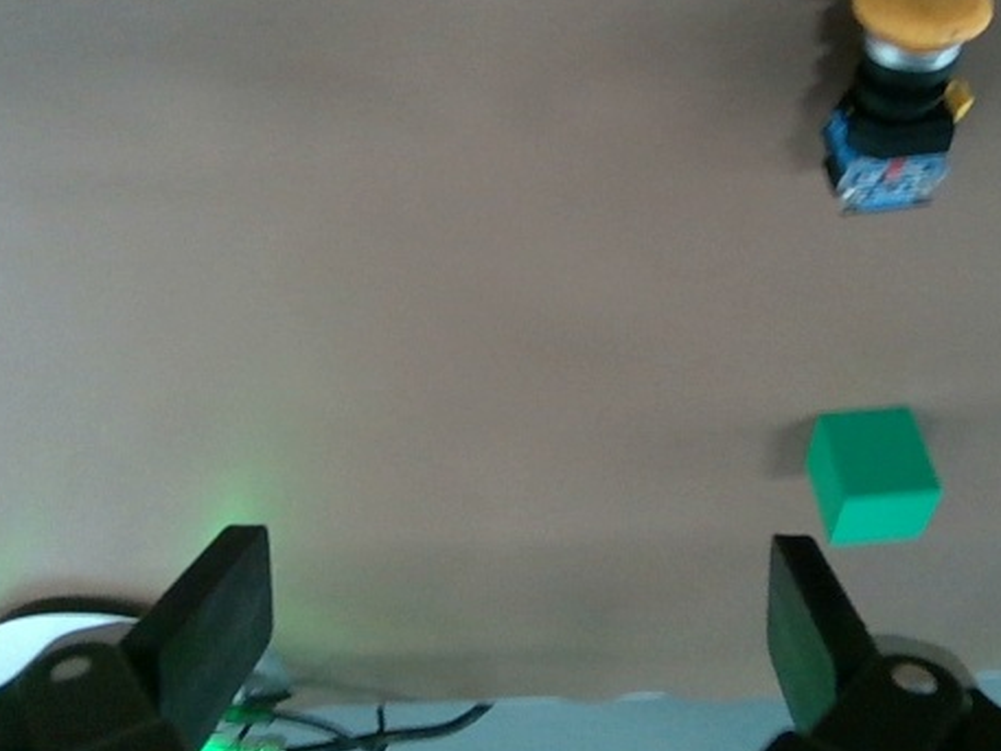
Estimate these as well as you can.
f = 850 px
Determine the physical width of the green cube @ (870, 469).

2.4 inches

